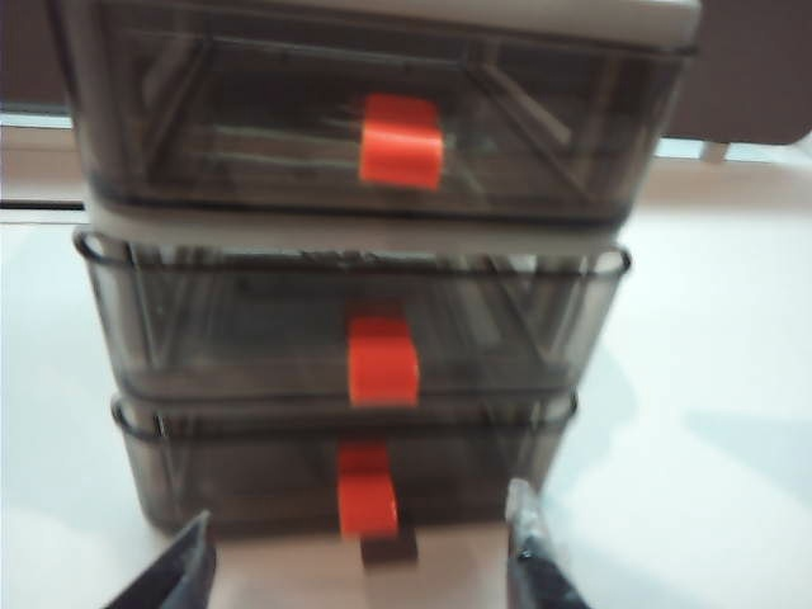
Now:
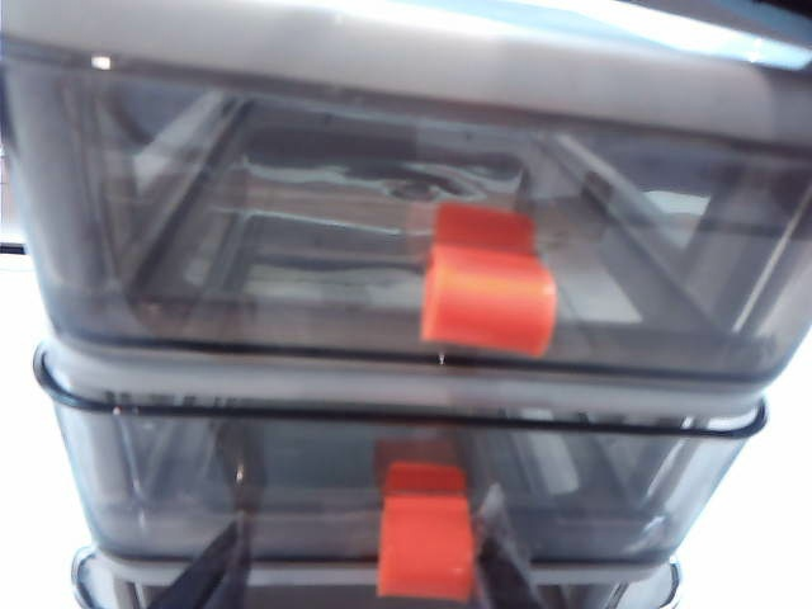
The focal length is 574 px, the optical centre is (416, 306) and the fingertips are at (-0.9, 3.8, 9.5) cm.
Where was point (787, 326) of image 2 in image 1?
[629, 180]
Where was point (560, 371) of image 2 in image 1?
[467, 221]
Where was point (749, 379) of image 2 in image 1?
[606, 223]
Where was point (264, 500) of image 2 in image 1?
[262, 351]
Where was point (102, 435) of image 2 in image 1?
[125, 293]
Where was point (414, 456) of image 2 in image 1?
[371, 314]
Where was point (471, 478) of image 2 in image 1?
[416, 332]
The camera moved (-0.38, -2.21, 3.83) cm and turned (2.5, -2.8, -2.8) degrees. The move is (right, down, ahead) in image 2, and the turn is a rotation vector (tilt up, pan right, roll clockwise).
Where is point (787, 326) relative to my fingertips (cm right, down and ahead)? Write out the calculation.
Same point in image 1: (629, 180)
Lens distortion: small
Without the rotation = (629, 180) rotated by (-2.5, 2.8, 2.8) degrees = (665, 215)
Parallax in x = 665 − 787 = -122 px
Pixels from centre = 665 − 416 = 249 px
Depth = (focal length × move right − pixels from centre × move ahead) ÷ parallax = (574 × (-0.38) − 249 × 3.83) ÷ (-122) = (-218.12 − 953.67) ÷ (-122) = -1171.79 ÷ (-122) = 9.6 cm
Right of the camera = (x − centre x) × depth ÷ focal length = (787 − 416) × 9.6 ÷ 574 = 6.2 cm
Down from the camera = (y − centre y) × depth ÷ focal length = (326 − 306) × 9.6 ÷ 574 = 0.3 cm
Offset = (right, down, depth) − fingertips = (6.2, 0.3, 9.6) − (-0.9, 3.8, 9.5) = (7.1, -3.5, 0.1) cm
Between the fingers? no
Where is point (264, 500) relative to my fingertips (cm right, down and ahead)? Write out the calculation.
Same point in image 1: (262, 351)
Lens distortion: small
Without the rotation = (262, 351) rotated by (-2.5, 2.8, 2.8) degrees = (289, 369)
Parallax in y = 369 − 500 = -131 px
Pixels from centre = 369 − 306 = 63 px
Depth = (focal length × move down − pixels from centre × move ahead) ÷ parallax = (574 × (-2.21) − 63 × 3.83) ÷ (-131) = (-1268.54 − 241.29) ÷ (-131) = -1509.83 ÷ (-131) = 11.5 cm
Right of the camera = (x − centre x) × depth ÷ focal length = (264 − 416) × 11.5 ÷ 574 = -3.0 cm
Down from the camera = (y − centre y) × depth ÷ focal length = (500 − 306) × 11.5 ÷ 574 = 3.9 cm
Offset = (right, down, depth) − fingertips = (-3.0, 3.9, 11.5) − (-0.9, 3.8, 9.5) = (-2.1, 0.1, 2.0) cm
Between the fingers? no
